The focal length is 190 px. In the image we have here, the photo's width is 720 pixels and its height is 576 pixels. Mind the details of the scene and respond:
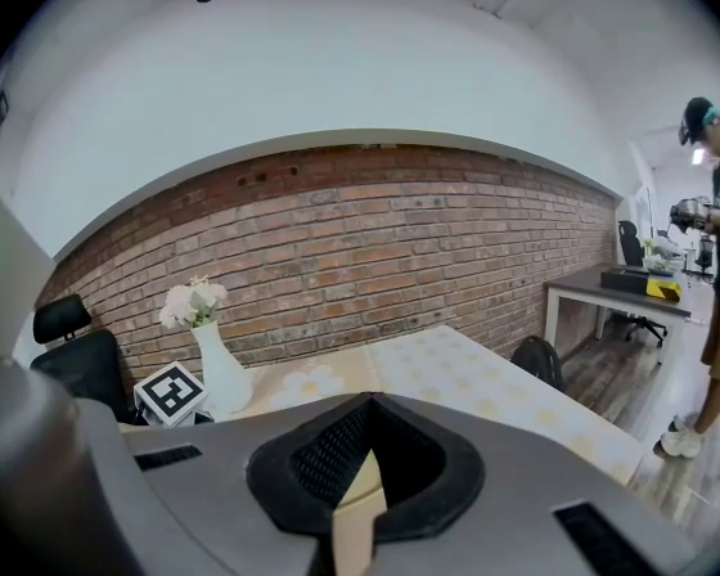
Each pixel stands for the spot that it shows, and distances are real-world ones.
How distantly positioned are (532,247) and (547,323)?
0.489 m

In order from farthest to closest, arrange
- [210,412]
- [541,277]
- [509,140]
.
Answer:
[541,277]
[509,140]
[210,412]

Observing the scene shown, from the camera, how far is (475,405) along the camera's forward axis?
269mm

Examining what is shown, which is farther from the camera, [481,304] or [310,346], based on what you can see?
[481,304]

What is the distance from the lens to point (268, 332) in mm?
696

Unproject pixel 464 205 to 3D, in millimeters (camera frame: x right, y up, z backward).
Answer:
(448, 364, -743)

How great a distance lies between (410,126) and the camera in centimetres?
53.7

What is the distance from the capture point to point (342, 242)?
69.6 centimetres

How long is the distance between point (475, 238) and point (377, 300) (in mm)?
517

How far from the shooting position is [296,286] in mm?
691

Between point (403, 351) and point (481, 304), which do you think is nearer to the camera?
point (403, 351)

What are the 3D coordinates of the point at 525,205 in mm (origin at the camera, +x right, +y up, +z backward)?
(863, 450, -789)

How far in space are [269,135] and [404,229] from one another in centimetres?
56.1

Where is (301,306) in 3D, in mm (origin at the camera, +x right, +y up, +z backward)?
(-216, -68, -703)

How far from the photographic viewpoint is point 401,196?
70.3 cm

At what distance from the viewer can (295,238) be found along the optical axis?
671mm

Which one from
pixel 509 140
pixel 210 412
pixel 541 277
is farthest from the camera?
pixel 541 277

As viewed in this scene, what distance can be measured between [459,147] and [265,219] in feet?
2.672

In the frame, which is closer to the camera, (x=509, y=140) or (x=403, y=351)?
(x=403, y=351)

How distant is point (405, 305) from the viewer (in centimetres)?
75.9

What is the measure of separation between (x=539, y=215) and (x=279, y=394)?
4.670 feet

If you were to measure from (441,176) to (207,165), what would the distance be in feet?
2.878

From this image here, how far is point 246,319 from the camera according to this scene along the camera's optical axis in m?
0.679
